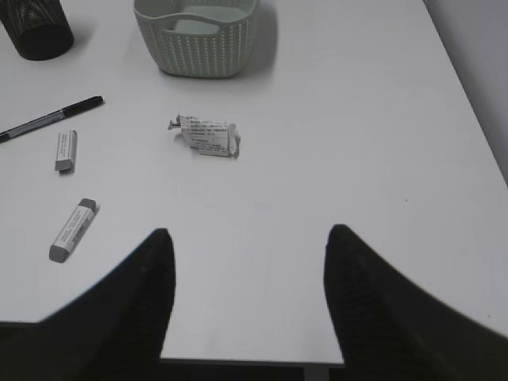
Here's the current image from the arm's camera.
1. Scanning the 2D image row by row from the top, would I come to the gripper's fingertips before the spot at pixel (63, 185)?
No.
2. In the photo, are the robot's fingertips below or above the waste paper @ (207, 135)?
The robot's fingertips appear below the waste paper @ (207, 135) in the photo.
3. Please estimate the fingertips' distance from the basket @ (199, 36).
The Euclidean distance from the gripper fingertips to the basket @ (199, 36) is 39.7 centimeters.
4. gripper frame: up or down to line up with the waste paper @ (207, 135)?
To aim directly at the waste paper @ (207, 135), the end effector must shift, in its own frame, down.
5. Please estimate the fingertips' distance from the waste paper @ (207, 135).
The Euclidean distance from the gripper fingertips to the waste paper @ (207, 135) is 31.5 centimeters.
